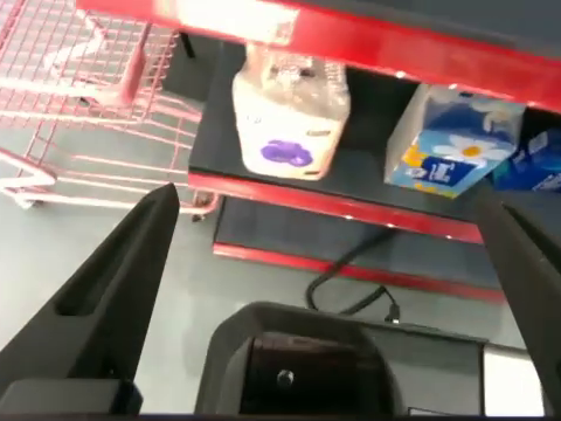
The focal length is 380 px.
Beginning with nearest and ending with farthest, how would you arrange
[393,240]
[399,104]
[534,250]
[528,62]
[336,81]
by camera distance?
[534,250] < [528,62] < [336,81] < [399,104] < [393,240]

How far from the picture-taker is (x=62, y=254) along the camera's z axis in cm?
114.3

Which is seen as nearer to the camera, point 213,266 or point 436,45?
point 436,45

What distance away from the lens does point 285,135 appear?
0.588 meters

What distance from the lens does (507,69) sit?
0.302 metres

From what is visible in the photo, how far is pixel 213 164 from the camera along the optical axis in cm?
72.0

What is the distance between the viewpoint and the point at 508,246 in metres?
0.106

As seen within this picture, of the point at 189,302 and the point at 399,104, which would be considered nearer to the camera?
the point at 399,104

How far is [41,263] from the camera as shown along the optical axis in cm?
114.1

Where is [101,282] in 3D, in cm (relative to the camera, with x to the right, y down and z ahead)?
(-4.2, 1.7, 9.3)

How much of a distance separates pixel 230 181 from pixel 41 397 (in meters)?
0.667

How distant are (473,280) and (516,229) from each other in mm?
1061

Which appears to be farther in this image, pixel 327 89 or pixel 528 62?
pixel 327 89

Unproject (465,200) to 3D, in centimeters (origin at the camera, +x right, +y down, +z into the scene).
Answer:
(33.7, -1.8, 69.2)

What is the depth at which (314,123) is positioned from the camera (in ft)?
1.806

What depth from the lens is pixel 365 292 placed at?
1.113 meters

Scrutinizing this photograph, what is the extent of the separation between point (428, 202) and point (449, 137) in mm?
198

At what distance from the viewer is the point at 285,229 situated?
1.088 m

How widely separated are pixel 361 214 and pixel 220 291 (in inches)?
22.08

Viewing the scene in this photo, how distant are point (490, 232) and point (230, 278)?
103.9 cm

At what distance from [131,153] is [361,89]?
809 millimetres

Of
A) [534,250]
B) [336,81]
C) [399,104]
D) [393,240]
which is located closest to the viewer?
[534,250]

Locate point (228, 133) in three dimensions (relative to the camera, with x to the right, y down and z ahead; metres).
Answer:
(-0.100, -0.145, 0.741)
